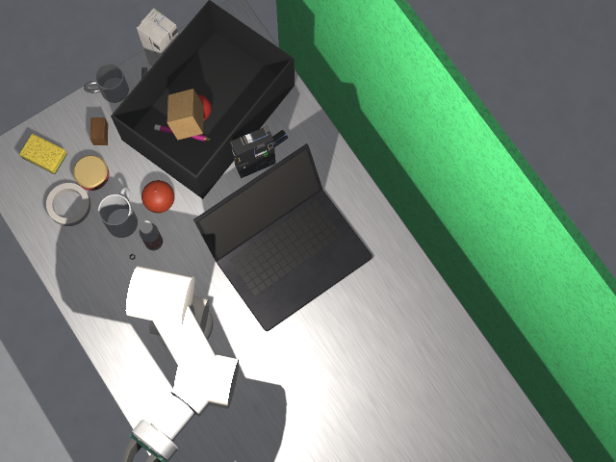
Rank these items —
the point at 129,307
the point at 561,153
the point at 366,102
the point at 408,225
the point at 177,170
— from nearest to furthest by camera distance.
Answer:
the point at 129,307, the point at 177,170, the point at 366,102, the point at 408,225, the point at 561,153

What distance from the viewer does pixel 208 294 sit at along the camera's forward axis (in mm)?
2722

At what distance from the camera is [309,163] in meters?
2.67

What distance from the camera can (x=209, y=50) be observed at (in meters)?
2.89

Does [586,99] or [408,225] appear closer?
[408,225]

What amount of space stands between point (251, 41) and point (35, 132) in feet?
1.95

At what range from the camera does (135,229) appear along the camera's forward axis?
2759 millimetres

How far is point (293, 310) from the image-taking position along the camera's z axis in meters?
2.70

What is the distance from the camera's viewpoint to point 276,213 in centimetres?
273.3

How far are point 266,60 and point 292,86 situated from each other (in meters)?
0.09

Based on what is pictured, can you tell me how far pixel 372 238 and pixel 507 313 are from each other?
0.41 metres

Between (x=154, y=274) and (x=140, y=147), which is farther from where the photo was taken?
(x=140, y=147)

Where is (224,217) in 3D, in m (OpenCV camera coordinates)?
(-0.195, -0.033, 2.619)

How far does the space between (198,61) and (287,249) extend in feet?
1.81

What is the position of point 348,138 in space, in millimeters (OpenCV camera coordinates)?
(120, -273, 3295)

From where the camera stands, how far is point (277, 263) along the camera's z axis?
272.9 centimetres

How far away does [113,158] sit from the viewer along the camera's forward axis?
281.3cm
